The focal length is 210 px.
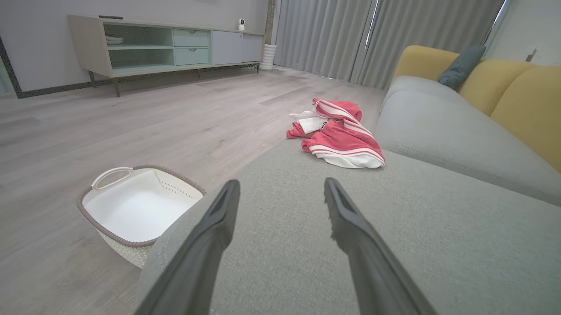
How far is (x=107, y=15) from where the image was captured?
160.3cm

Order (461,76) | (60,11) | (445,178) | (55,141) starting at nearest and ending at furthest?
(445,178), (55,141), (60,11), (461,76)

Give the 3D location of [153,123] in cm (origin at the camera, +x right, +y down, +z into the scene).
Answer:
(-77.5, -26.7, 129.0)

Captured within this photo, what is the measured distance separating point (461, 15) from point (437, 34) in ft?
1.11

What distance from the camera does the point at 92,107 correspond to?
137.7 centimetres

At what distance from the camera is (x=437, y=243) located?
0.26 meters

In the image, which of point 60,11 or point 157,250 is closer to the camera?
point 157,250

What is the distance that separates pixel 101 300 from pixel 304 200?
1.876 feet

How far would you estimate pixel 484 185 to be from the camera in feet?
1.33

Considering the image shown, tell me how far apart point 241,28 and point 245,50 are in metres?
0.49

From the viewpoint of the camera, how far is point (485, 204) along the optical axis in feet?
1.11

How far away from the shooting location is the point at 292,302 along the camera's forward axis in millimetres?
200

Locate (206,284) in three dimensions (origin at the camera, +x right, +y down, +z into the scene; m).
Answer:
(-0.023, 0.036, 0.065)

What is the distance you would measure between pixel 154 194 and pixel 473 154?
3.252 ft

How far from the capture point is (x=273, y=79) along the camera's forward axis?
2877mm

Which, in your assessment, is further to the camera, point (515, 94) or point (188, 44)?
point (188, 44)

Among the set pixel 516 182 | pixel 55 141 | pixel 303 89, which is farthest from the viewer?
pixel 303 89

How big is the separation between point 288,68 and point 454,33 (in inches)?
100.63

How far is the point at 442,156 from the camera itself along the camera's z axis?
60.9 centimetres

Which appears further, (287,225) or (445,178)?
(445,178)

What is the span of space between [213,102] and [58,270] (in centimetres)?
147.8

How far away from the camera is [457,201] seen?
0.34m

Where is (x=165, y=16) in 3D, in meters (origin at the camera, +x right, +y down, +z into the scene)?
(-1.112, -1.463, 2.009)
